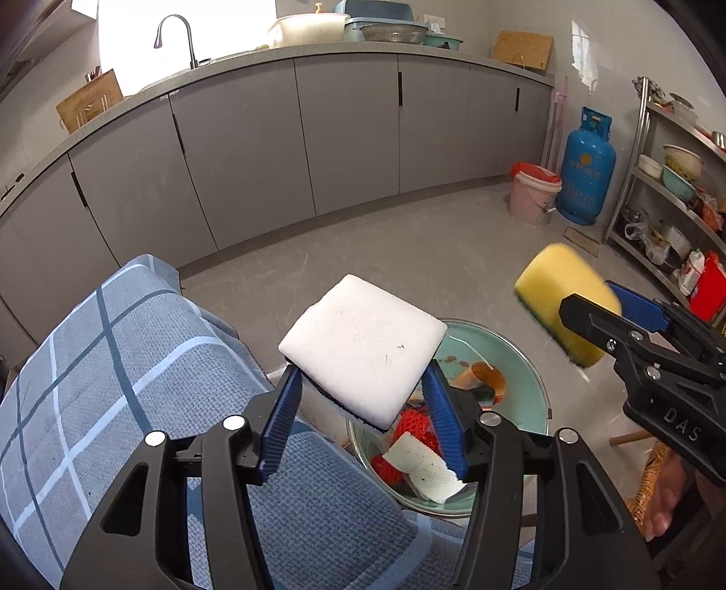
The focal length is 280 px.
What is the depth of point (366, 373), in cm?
10.4
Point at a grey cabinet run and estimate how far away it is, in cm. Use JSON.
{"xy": [349, 95], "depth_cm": 82.3}
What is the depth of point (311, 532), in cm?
10.2
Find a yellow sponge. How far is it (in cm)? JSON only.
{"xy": [558, 273], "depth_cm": 12.4}
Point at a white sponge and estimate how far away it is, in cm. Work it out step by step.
Location: (361, 343)
Edges: (304, 312), (418, 380)
Apparent size = sqrt((418 - 304)^2 + (380 - 312)^2) = 133 px
Actual size: about 5.6 cm
Depth = focal length * actual size / apparent size = 280 * 5.6 / 133 = 11.8 cm
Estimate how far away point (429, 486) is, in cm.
26.1
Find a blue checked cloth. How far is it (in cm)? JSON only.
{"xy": [137, 361], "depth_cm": 17.7}
